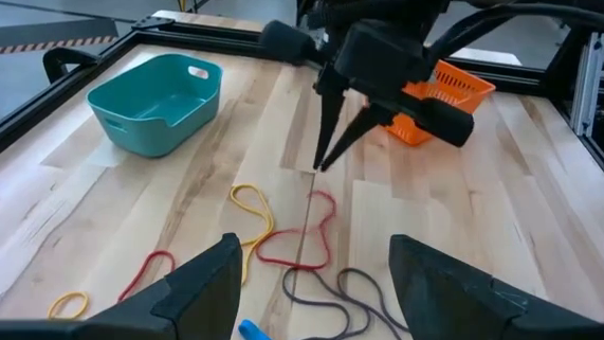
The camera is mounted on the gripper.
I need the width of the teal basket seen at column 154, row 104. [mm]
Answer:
approximately 161 mm
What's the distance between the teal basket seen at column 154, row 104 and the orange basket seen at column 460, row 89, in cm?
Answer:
approximately 44.1 cm
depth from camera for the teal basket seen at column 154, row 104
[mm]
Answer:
approximately 475 mm
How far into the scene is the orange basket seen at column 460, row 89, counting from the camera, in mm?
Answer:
approximately 503 mm
